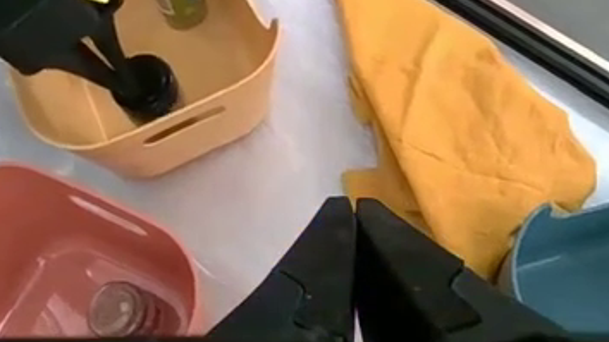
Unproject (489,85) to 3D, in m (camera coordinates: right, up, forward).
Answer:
(0.149, 0.070, 0.445)

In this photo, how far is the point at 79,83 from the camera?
50.0 cm

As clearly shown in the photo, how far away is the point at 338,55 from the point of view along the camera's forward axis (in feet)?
1.68

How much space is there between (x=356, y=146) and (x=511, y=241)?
0.15 metres

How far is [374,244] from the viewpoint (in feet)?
0.28

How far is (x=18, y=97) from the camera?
36.8 cm

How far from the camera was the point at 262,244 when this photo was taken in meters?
0.46

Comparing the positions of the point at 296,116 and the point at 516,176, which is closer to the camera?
the point at 516,176

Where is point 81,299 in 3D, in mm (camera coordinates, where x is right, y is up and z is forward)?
(-173, -100, 442)

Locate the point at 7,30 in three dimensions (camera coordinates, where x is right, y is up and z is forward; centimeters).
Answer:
(-14.3, 6.8, 26.2)

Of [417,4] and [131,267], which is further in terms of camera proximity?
[417,4]

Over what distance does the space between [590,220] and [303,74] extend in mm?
263

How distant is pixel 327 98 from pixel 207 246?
0.17 m

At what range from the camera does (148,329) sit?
40.6 cm

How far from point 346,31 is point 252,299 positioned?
1.474 feet

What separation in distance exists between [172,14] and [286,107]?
5.28 inches

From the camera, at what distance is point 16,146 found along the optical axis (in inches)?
19.47

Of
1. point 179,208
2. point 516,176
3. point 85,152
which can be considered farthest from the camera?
point 179,208

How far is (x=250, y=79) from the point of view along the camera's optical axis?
37.7cm

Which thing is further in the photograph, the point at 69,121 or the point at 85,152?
the point at 69,121

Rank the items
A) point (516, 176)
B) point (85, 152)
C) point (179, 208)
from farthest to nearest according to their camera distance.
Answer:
point (179, 208)
point (516, 176)
point (85, 152)

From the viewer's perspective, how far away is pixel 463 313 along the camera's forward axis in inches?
2.51

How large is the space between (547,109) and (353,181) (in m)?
0.16
